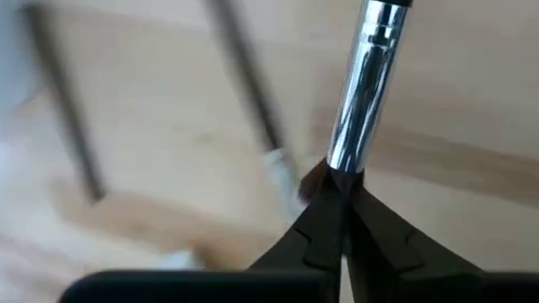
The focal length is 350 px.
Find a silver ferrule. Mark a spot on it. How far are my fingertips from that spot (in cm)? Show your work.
Where the fingertips would meet: at (344, 199), depth ~ 10.9 cm
Silver ferrule: at (383, 16), depth ~ 8.3 cm
Forward = object depth - fingertip depth = 8.3 - 10.9 = -2.6 cm
Right of the fingertips ~ 0.7 cm
Down from the fingertips ~ -4.7 cm
Straight-line distance = sqrt(forward**2 + right**2 + down**2) = sqrt((-2.6)**2 + 0.7**2 + (-4.7)**2) = 5.4 cm
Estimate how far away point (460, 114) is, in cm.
13.3
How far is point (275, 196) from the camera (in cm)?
17.2
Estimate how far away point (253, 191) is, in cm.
17.5
